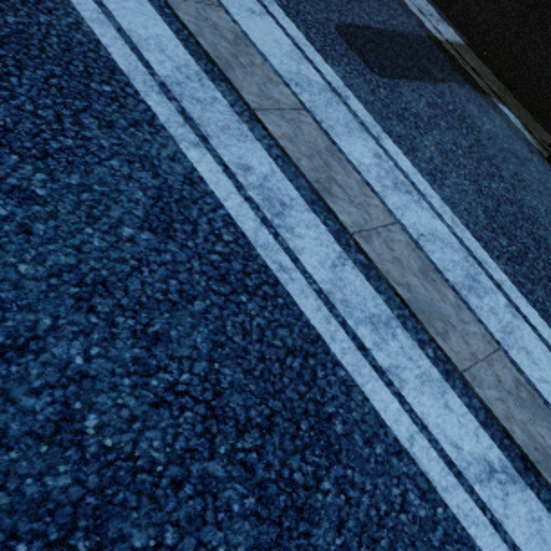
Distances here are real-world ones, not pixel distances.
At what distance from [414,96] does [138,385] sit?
4811 millimetres

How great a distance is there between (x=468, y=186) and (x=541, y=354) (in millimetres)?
1958

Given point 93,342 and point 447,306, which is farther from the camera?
point 447,306

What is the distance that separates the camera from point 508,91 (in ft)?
26.2

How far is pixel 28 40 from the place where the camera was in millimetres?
4012

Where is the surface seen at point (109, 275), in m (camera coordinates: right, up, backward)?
(-0.80, -0.03, -3.05)

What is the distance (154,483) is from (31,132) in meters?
2.09

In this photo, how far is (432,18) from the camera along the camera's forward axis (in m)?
8.33

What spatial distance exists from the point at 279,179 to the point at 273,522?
2.51 metres

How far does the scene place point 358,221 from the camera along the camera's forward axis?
169 inches

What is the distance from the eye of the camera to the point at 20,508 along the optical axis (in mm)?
2159

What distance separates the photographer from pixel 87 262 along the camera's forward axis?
9.99 feet

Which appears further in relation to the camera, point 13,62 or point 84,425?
point 13,62

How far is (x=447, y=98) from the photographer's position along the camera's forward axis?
6724mm

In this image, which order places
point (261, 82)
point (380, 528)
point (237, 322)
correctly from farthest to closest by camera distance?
1. point (261, 82)
2. point (237, 322)
3. point (380, 528)

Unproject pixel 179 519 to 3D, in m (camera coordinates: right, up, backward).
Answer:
(-0.39, -1.01, -2.34)

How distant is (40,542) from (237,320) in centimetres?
145

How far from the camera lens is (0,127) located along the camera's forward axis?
3422 mm

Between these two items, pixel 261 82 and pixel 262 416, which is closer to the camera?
pixel 262 416

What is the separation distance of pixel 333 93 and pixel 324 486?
3.84 meters

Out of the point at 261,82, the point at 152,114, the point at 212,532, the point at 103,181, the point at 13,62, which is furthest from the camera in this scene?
the point at 261,82

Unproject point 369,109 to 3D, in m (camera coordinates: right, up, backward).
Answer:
(0.91, 1.51, -5.61)

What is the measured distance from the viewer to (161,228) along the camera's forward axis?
3.42 metres
